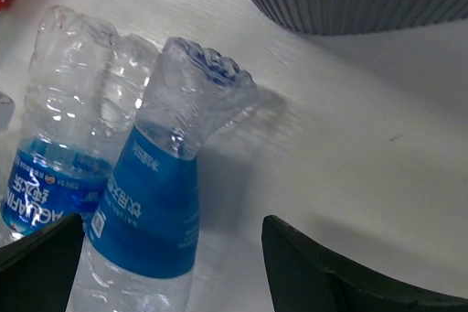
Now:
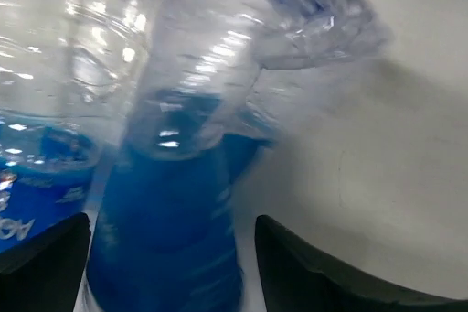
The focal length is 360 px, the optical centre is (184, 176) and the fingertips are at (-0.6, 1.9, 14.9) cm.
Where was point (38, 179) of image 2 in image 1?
[69, 182]
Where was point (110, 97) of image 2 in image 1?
[122, 131]
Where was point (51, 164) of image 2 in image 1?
[79, 173]
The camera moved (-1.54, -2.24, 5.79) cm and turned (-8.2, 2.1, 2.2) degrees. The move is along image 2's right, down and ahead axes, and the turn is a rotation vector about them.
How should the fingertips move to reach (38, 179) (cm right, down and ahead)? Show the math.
In image 1: (69, 182)
Lens distortion: small
With the camera's turn undone = (69, 182) rotated by (8.2, -2.1, -2.2) degrees = (53, 135)
Disparity in y = 135 - 179 = -44 px
Pixels from centre = 135 - 176 = -41 px
Depth = (focal length · move down - pixels from centre · move ahead) / disparity = (360 · (-2.24) - (-41) · 5.79) / (-44) = (-806.4 - (-237.39)) / (-44) = -569.01 / (-44) = 12.9 cm
Right of the camera = (x - centre x) · depth / focal length = (38 - 184) · 12.9 / 360 = -5.2 cm
Down from the camera = (y - centre y) · depth / focal length = (179 - 176) · 12.9 / 360 = 0.1 cm
Offset = (right, down, depth) - fingertips = (-5.2, 0.1, 12.9) - (-0.6, 1.9, 14.9) = (-4.6, -1.8, -2.0) cm
Between the fingers? no
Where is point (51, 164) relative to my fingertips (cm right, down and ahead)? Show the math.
In image 1: (79, 173)
Lens distortion: small
With the camera's turn undone = (79, 173) rotated by (8.2, -2.1, -2.2) degrees = (62, 125)
Disparity in y = 125 - 164 = -39 px
Pixels from centre = 125 - 176 = -51 px
Depth = (focal length · move down - pixels from centre · move ahead) / disparity = (360 · (-2.24) - (-51) · 5.79) / (-39) = (-806.4 - (-295.29)) / (-39) = -511.11 / (-39) = 13.1 cm
Right of the camera = (x - centre x) · depth / focal length = (51 - 184) · 13.1 / 360 = -4.8 cm
Down from the camera = (y - centre y) · depth / focal length = (164 - 176) · 13.1 / 360 = -0.4 cm
Offset = (right, down, depth) - fingertips = (-4.8, -0.4, 13.1) - (-0.6, 1.9, 14.9) = (-4.2, -2.3, -1.8) cm
Between the fingers? no
